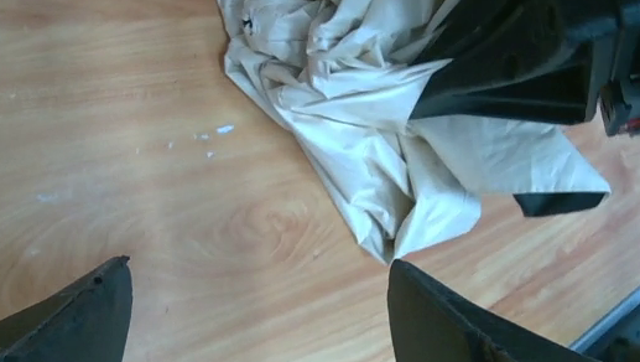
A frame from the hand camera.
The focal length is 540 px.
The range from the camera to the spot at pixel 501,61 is 185 millimeters.
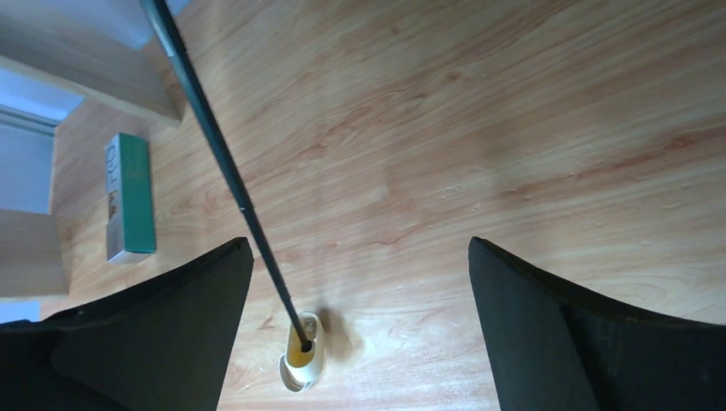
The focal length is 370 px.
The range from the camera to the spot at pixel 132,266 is 532 millimeters.
